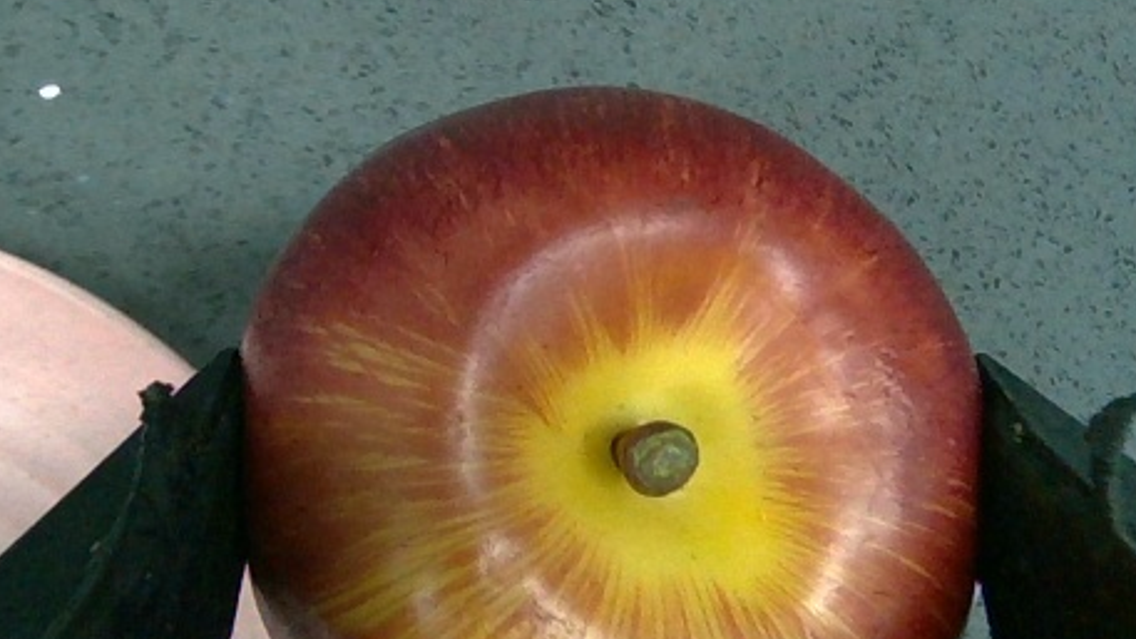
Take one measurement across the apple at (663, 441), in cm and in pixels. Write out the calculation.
Real size ≈ 6.6 cm
Edges: (247, 441), (978, 441)
Size in pixels = 978 - 247 = 731 px
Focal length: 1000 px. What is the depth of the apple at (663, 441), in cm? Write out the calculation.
Depth = focal length · real size / size in pixels = 1000 · 6.6 / 731 = 9.0 cm
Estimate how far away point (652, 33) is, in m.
0.260
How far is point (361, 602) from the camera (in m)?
0.082
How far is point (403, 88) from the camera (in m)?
0.237
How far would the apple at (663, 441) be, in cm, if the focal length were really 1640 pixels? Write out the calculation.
Depth = focal length · real size / size in pixels = 1640 · 6.6 / 731 = 14.8 cm
